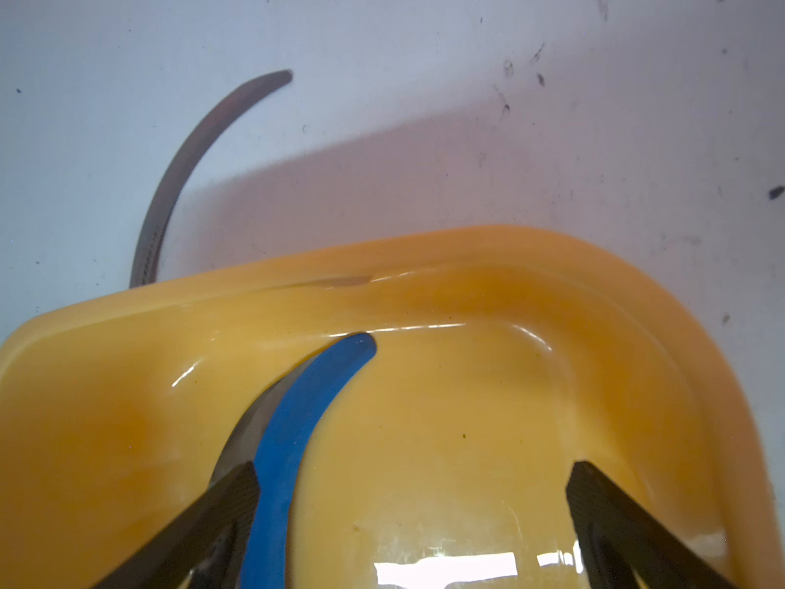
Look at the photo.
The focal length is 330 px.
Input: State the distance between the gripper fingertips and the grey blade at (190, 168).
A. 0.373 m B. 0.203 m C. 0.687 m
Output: B. 0.203 m
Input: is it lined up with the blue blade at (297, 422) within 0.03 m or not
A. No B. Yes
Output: A. No
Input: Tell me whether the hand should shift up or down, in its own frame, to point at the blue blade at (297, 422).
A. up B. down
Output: B. down
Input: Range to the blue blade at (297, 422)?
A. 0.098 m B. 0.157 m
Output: B. 0.157 m
